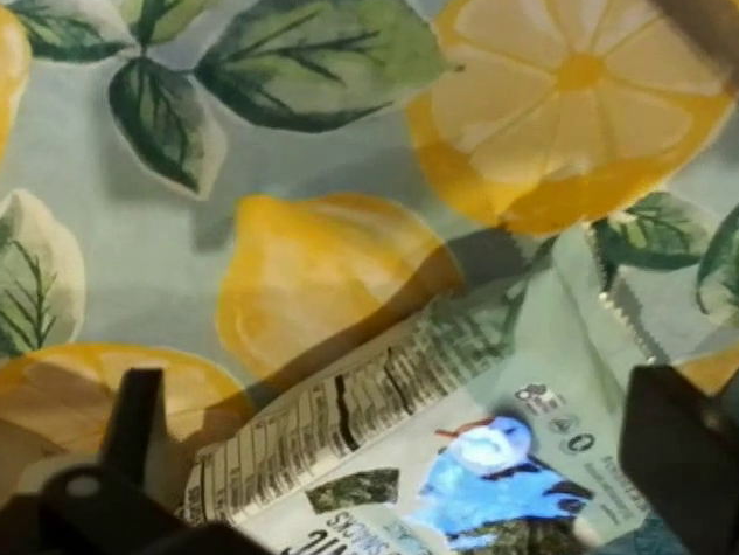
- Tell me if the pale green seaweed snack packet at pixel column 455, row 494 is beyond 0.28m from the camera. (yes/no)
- No.
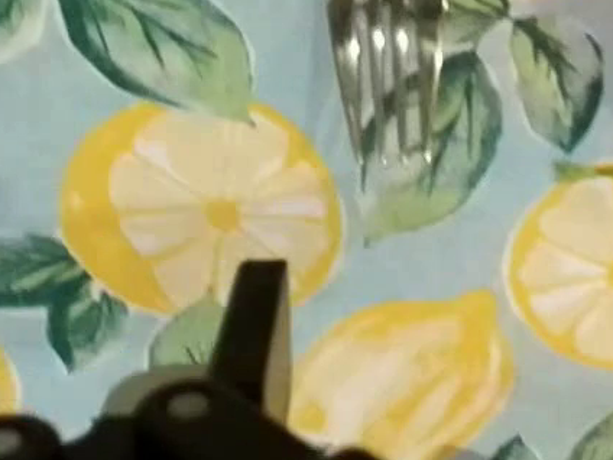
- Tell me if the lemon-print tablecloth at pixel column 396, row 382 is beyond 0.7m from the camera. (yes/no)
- No.
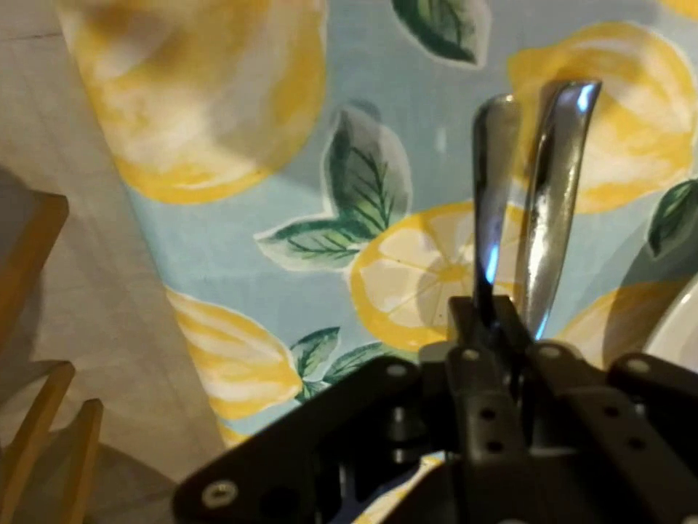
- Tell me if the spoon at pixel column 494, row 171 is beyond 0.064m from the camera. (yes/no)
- Yes.
